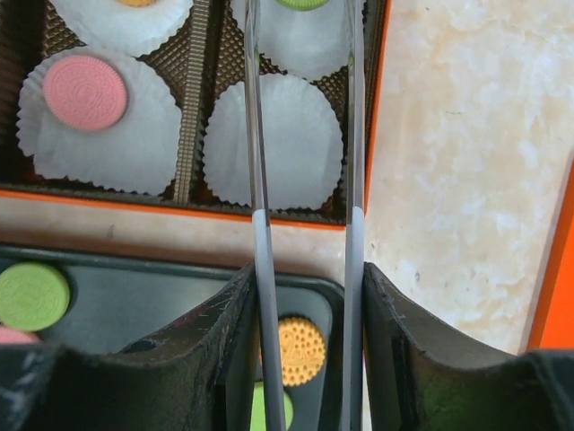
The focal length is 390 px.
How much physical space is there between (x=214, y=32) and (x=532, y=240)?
284mm

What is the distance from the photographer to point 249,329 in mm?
100

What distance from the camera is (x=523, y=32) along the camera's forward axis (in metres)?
0.29

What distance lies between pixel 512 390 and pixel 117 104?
26.8cm

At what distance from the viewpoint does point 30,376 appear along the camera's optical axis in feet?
0.11

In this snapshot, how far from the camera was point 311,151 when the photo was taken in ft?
0.88

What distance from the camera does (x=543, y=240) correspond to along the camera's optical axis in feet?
0.98

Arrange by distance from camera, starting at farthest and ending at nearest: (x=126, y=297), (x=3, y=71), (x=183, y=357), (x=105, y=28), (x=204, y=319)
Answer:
(x=126, y=297) > (x=105, y=28) > (x=3, y=71) > (x=204, y=319) > (x=183, y=357)

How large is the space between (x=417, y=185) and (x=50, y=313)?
0.27 m

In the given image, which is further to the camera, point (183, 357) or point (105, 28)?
point (105, 28)

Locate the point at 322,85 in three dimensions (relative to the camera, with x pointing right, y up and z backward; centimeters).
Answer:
(2.4, 8.8, -26.2)

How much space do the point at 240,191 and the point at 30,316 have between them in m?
0.16

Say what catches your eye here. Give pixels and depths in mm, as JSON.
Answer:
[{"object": "white paper liners", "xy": [273, 143], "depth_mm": 269}]

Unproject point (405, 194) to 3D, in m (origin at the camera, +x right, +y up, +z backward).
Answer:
(0.091, 0.016, -0.288)

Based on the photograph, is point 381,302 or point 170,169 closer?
point 381,302

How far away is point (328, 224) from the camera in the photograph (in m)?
0.23

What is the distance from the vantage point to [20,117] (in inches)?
9.24

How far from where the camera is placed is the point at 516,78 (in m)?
0.29
